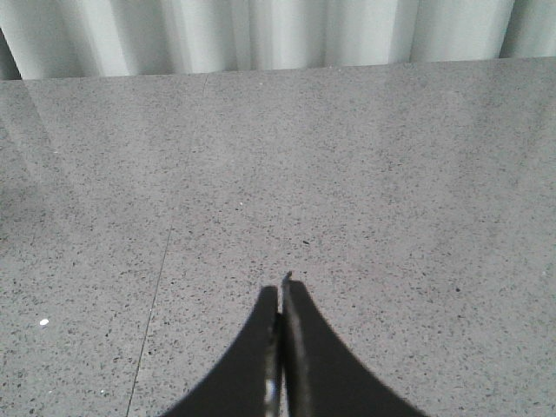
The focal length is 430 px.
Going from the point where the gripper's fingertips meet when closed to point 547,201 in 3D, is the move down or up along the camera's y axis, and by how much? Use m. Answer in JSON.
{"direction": "up", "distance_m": 0.029}

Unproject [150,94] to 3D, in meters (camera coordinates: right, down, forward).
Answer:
(-0.173, -0.144, 0.596)

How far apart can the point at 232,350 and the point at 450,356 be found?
26.0 centimetres

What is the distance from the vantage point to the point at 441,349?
297 mm

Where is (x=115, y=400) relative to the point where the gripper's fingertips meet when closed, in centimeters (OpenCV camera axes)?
(-10.6, 9.8, 16.1)

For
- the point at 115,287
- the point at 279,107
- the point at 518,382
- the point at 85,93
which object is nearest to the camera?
the point at 518,382

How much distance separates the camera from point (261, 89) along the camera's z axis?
1.959 feet

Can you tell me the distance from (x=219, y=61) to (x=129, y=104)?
0.151 m

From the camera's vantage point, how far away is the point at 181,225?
1.300 ft

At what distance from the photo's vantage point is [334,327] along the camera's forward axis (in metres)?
0.312

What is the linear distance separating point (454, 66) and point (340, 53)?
167 mm

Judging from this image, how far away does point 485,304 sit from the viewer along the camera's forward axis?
12.74 inches

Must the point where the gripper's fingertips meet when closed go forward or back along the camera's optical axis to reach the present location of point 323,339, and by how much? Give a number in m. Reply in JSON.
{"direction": "back", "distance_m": 0.033}

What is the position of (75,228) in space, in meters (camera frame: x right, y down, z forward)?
(-0.185, 0.027, 0.399)

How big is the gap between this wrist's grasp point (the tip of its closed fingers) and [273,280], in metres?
0.232

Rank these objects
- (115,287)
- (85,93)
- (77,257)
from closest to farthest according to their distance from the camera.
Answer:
1. (115,287)
2. (77,257)
3. (85,93)

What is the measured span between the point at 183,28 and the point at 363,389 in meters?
0.624

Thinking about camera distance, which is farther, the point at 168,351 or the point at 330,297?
the point at 330,297

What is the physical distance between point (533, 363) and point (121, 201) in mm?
369

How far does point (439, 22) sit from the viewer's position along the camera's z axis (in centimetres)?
63.3

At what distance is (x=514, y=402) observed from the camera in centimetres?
26.9

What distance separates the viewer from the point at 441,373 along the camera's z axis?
0.285 metres

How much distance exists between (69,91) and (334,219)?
0.438m

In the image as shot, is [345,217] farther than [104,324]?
Yes

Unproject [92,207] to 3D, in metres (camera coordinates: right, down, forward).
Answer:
(-0.178, 0.009, 0.420)

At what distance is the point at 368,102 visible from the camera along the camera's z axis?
22.01 inches

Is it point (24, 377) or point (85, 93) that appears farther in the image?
point (85, 93)
